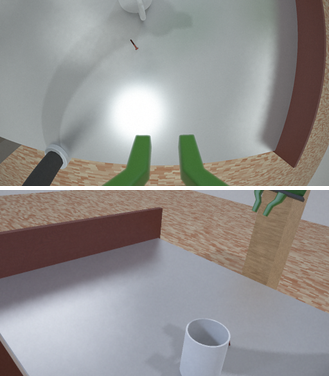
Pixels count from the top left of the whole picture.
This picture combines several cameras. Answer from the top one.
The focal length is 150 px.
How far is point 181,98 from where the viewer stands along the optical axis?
38.0 cm

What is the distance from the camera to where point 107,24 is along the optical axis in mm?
316

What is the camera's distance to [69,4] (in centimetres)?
28.6

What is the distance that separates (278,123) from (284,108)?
6.5 cm

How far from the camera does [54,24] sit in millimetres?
291

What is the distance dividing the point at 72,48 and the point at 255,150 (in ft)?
2.27

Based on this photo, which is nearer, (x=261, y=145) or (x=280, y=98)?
(x=280, y=98)

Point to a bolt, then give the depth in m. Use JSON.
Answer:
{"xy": [134, 45], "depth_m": 0.330}

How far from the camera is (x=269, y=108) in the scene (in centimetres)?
43.1

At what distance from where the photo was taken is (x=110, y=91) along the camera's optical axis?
0.35 m

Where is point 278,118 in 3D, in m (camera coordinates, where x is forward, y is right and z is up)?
(0.449, 0.437, -0.096)

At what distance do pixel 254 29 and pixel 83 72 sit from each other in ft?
1.63

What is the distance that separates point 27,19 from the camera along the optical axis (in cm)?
26.8

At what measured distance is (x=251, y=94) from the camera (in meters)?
0.41

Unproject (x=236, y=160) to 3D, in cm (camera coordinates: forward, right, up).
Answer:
(132.3, 76.2, -70.9)

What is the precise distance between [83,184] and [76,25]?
155.1 centimetres

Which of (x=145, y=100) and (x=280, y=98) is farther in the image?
(x=280, y=98)
